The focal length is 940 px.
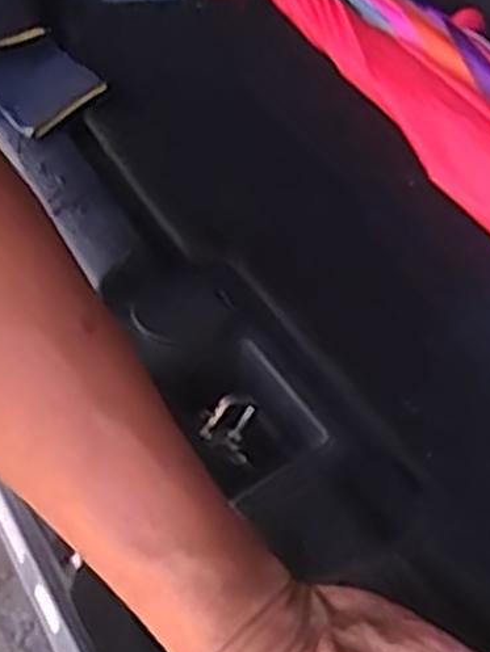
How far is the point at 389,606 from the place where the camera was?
37.9 cm

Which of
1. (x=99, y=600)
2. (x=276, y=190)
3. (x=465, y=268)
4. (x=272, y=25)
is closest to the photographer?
(x=99, y=600)

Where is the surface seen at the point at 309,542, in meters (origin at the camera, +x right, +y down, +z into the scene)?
(0.033, 0.110, 0.472)

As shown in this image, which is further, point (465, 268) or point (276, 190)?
point (276, 190)

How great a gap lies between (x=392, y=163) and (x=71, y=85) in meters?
0.26

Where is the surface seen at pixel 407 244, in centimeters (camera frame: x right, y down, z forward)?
(11.4, -5.7, 65.4)

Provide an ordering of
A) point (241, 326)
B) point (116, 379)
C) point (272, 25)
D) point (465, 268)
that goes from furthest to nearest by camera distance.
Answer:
1. point (272, 25)
2. point (465, 268)
3. point (241, 326)
4. point (116, 379)

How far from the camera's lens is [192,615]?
1.197 ft

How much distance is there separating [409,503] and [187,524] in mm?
139

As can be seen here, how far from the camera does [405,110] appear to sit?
0.72 m

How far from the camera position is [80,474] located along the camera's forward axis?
0.36m

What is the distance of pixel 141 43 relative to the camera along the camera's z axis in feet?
2.88

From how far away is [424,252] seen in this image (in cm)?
64.5

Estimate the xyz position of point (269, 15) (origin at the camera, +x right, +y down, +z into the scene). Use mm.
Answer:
(25, -307, 934)

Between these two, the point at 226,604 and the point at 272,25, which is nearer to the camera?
the point at 226,604

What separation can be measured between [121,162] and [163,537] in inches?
14.04

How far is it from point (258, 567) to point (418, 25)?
0.58m

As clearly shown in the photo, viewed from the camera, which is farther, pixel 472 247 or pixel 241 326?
pixel 472 247

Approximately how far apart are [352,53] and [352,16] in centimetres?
7.1

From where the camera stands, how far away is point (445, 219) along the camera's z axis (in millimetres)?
654

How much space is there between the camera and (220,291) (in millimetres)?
576

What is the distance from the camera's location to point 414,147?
0.70 metres

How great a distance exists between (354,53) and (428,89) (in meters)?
0.10
